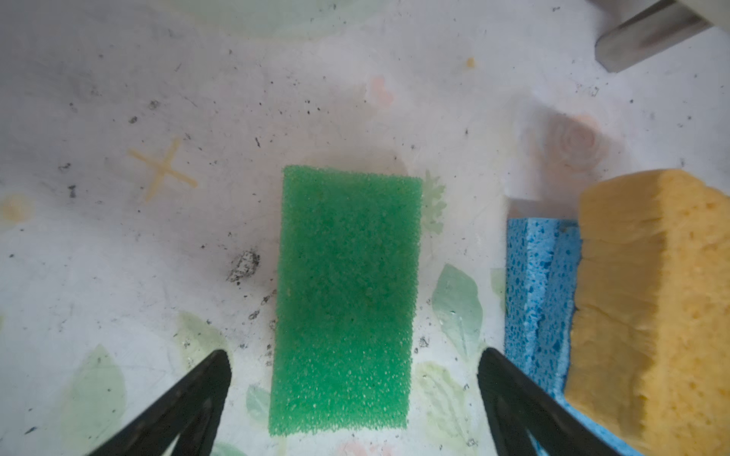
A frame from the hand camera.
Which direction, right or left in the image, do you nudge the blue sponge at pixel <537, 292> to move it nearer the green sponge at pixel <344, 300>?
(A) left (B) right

(A) left

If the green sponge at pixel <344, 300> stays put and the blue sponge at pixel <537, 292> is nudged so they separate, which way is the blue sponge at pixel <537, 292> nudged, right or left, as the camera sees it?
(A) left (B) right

(B) right

